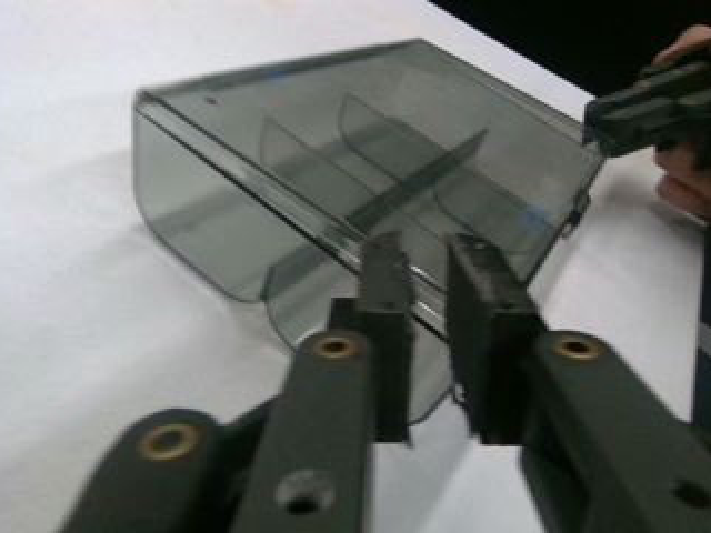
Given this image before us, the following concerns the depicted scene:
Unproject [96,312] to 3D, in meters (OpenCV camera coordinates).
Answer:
(-0.075, 0.013, 0.144)

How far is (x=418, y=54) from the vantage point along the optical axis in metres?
0.272

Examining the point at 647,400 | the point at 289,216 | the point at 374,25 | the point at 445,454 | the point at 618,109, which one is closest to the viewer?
the point at 647,400

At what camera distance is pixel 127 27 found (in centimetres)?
27.3

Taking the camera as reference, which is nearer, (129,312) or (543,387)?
(543,387)

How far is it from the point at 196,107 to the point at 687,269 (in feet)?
0.966

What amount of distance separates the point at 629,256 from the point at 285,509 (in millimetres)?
289

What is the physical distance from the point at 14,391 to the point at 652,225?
1.160ft

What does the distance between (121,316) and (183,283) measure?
2.3 cm

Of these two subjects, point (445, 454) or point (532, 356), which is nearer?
point (532, 356)

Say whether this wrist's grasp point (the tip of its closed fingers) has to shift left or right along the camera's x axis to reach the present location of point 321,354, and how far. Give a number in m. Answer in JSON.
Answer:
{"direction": "left", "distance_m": 0.020}

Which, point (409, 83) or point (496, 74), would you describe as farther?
point (496, 74)

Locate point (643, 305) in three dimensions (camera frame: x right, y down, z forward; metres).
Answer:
(0.150, 0.020, 0.244)

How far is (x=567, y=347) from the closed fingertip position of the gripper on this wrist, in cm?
4.4

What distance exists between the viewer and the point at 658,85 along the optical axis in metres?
0.267

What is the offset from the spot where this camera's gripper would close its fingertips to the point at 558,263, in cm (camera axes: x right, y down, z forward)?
(9.1, -0.4, 13.5)

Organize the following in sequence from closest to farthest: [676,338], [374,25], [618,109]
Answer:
[676,338] → [618,109] → [374,25]

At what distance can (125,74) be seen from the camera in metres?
0.238

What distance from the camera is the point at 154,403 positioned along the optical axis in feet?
0.425

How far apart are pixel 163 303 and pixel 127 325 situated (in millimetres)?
13

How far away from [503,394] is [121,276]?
0.125m

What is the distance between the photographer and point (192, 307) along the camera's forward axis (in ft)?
0.508

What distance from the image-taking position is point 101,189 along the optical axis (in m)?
0.179

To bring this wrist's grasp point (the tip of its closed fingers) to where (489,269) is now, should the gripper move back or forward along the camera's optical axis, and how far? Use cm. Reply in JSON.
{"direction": "back", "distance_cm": 2.1}

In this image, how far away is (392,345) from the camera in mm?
79

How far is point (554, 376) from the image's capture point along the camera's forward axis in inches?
2.56

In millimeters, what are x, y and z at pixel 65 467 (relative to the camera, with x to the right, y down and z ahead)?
(-66, 46, 113)
